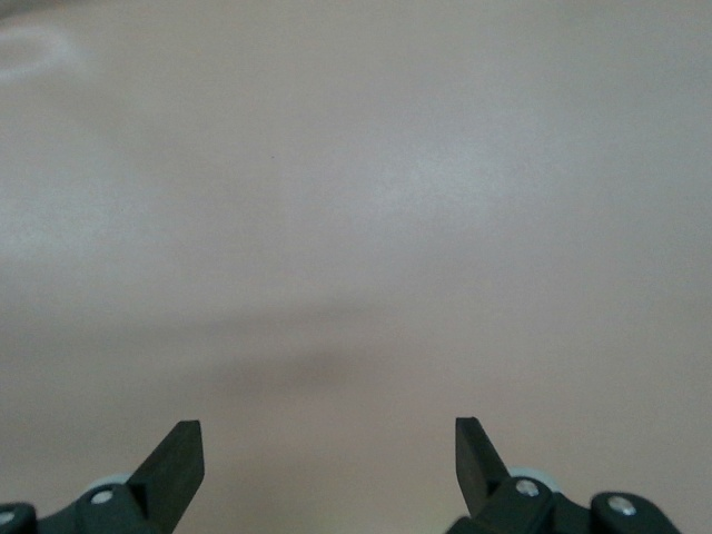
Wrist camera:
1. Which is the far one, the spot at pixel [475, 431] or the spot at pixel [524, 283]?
spot at pixel [524, 283]
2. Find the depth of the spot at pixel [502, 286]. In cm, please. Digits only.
64.5
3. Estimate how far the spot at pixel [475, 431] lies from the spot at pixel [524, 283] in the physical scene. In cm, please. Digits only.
54.7
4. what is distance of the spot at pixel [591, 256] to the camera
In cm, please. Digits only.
63.6
